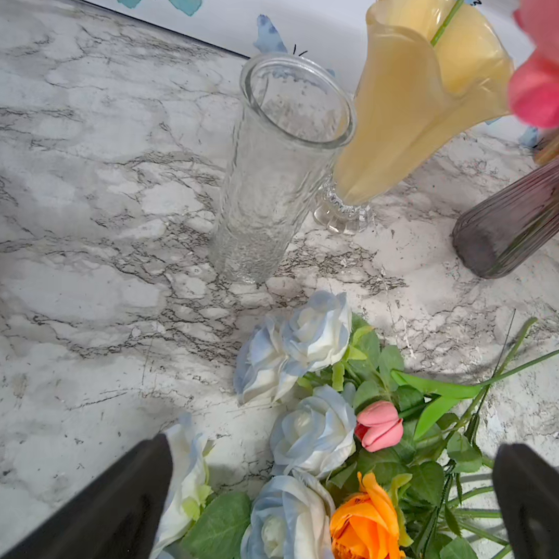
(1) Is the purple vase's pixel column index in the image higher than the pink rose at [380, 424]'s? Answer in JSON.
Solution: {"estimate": "yes"}
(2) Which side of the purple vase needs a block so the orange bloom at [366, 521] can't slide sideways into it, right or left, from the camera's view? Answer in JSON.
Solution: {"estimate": "left"}
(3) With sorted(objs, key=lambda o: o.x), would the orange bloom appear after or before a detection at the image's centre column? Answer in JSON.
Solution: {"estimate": "after"}
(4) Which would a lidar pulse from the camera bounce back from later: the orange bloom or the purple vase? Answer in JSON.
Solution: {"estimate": "the purple vase"}
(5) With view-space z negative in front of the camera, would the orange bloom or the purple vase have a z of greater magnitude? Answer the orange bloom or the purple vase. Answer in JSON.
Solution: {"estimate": "the purple vase"}
